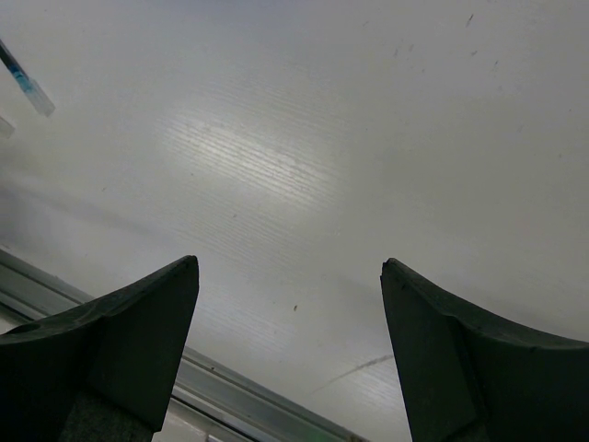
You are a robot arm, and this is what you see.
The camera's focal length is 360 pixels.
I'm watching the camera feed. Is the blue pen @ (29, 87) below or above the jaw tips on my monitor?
The blue pen @ (29, 87) appears above the jaw tips in the shot.

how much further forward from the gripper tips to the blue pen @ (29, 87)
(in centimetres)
27.5 centimetres forward.

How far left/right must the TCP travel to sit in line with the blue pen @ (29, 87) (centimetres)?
Approximately 29.2 centimetres to the left.

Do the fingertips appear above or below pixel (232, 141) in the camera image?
In the camera image, the fingertips are below pixel (232, 141).

